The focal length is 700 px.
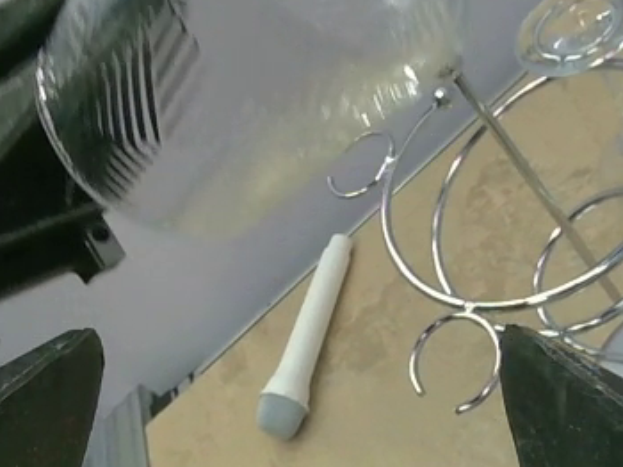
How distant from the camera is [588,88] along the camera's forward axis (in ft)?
2.280

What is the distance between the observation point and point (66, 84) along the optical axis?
0.480 ft

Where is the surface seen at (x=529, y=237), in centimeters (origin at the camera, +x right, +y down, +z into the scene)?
(19.6, 0.4, 63.1)

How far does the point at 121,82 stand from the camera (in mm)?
134

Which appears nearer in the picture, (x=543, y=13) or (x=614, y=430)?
(x=614, y=430)

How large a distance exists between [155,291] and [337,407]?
0.963 ft

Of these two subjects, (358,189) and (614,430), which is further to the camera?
(358,189)

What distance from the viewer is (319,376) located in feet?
2.311

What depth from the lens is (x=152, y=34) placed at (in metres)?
0.124

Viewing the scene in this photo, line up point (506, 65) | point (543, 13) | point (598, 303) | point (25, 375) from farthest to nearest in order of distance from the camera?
point (506, 65) > point (598, 303) > point (543, 13) > point (25, 375)

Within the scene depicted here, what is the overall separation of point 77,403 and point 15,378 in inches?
1.02

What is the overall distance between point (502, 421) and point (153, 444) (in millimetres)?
454

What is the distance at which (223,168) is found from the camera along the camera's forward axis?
0.148m

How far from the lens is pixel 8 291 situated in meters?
0.202

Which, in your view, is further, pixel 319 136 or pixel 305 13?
pixel 319 136

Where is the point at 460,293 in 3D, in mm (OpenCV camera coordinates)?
(137, 55, 647)

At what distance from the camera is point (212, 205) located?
0.523 ft

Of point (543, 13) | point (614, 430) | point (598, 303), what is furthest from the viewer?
point (598, 303)

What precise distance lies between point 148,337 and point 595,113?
0.572 metres

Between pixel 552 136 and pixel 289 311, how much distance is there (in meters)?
0.340

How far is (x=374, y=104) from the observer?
13.8cm

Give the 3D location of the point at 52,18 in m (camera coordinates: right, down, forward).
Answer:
(-0.063, -0.052, 0.170)

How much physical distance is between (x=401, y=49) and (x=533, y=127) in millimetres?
628
